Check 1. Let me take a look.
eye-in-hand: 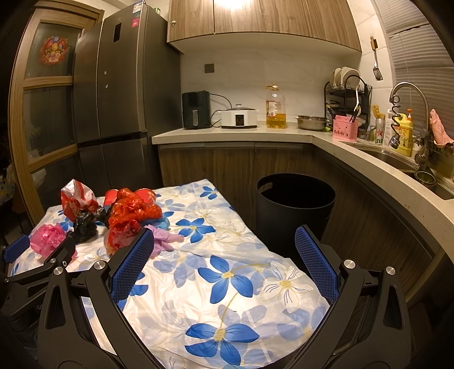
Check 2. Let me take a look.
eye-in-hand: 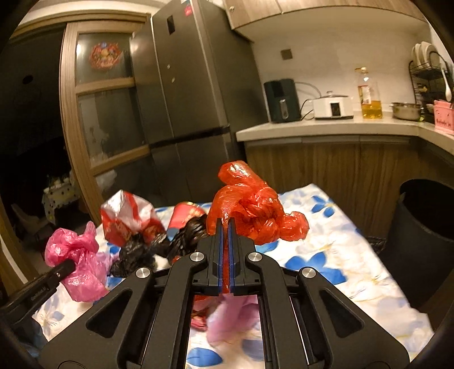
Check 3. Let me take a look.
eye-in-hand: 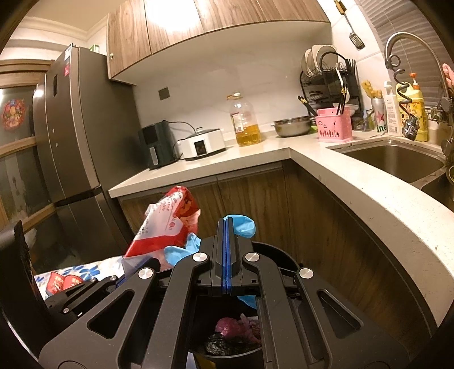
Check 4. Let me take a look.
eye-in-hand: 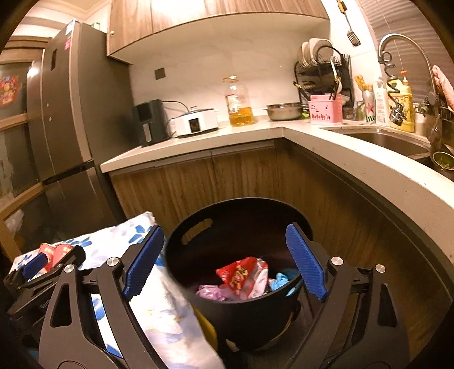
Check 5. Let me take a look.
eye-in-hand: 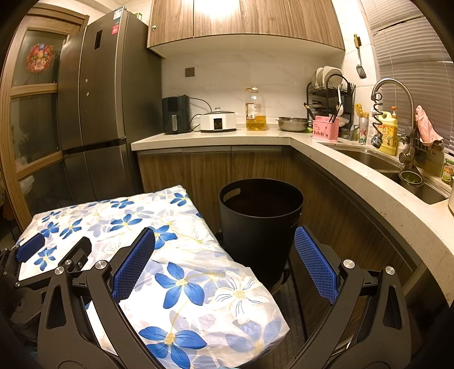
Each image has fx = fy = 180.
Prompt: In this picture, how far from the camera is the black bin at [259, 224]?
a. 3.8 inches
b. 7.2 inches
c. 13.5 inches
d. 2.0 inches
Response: c.

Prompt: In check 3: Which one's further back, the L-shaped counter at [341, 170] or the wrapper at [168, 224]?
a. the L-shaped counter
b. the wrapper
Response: a.

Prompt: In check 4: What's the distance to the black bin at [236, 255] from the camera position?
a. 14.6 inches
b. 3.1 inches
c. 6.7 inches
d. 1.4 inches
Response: a.

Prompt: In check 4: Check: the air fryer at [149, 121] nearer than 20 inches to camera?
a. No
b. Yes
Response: a.

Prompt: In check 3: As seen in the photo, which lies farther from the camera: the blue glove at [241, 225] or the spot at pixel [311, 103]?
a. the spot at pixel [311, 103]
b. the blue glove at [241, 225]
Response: a.

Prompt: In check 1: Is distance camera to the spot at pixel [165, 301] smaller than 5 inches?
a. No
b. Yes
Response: a.

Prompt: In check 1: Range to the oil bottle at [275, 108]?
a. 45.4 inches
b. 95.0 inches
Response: a.

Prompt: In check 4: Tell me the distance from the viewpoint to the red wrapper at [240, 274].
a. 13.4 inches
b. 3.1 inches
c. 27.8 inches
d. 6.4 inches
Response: a.

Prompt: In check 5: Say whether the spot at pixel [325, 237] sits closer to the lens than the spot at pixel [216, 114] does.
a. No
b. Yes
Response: b.

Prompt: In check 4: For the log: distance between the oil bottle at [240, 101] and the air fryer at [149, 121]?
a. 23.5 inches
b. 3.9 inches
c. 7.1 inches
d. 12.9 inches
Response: a.

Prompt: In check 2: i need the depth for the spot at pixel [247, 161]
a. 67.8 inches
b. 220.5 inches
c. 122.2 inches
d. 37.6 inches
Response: d.

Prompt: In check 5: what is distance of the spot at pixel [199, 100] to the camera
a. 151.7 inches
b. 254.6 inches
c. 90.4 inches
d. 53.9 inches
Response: d.

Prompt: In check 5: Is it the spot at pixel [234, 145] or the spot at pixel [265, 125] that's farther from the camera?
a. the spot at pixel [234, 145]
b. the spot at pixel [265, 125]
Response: b.

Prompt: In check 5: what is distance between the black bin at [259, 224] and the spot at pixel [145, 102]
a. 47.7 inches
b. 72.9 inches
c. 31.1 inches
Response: a.

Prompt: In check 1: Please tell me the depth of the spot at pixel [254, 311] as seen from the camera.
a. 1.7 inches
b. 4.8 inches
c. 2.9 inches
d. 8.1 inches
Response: d.

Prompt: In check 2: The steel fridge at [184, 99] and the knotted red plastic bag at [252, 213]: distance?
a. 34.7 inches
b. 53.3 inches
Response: a.

